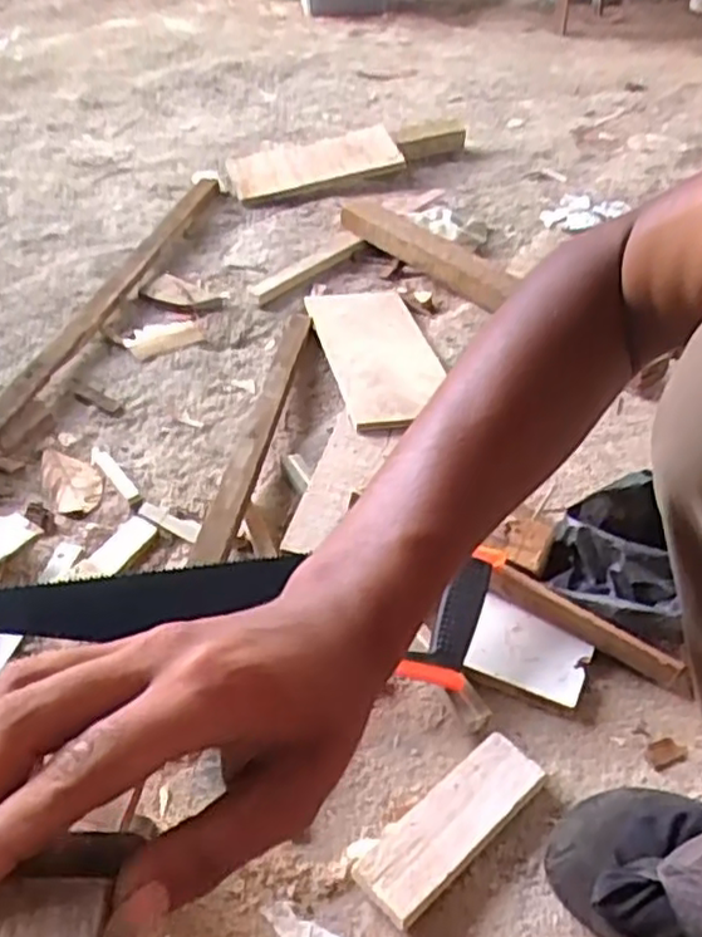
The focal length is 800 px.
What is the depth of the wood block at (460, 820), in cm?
57.3
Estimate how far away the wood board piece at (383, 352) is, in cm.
101.7
